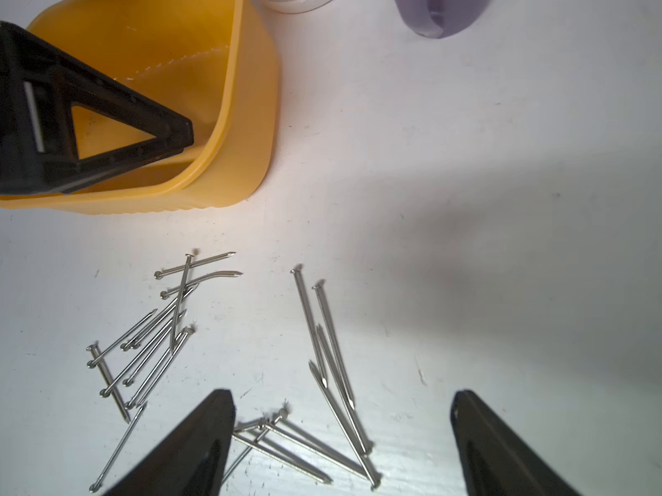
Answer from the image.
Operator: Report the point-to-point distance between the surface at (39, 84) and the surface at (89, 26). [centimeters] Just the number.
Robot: 18.0
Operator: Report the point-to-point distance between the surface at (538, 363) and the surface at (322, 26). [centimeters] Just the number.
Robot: 26.7
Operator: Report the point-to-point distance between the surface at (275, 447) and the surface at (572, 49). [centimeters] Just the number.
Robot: 29.9
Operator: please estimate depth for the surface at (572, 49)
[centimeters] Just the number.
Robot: 16.2
